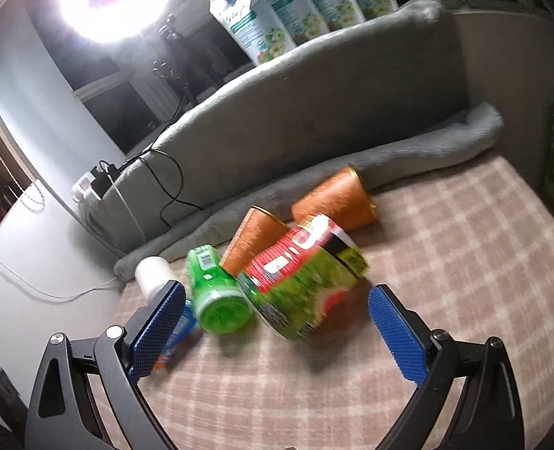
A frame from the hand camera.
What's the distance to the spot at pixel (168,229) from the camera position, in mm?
About 446 mm.
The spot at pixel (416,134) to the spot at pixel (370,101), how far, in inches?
Estimated: 3.4 in.
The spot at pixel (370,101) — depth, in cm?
Roughly 24.5 cm from the viewpoint.
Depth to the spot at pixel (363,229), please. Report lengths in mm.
Around 257 mm.
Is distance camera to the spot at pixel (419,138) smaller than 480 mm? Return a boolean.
true
